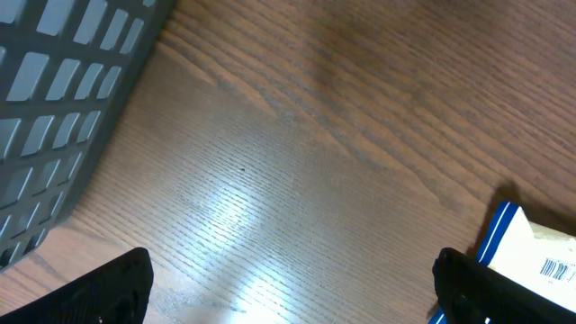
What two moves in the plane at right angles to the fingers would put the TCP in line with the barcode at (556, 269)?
The offset is 239 mm right and 128 mm down.
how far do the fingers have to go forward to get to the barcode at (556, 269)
121 mm in the pointing direction.
